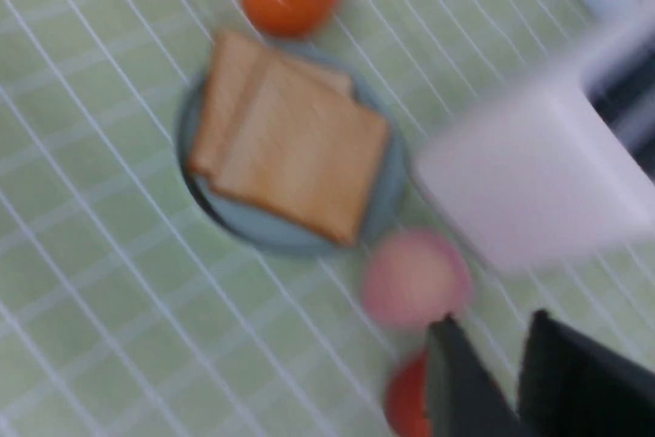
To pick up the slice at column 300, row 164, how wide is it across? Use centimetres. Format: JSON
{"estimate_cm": 11.1}

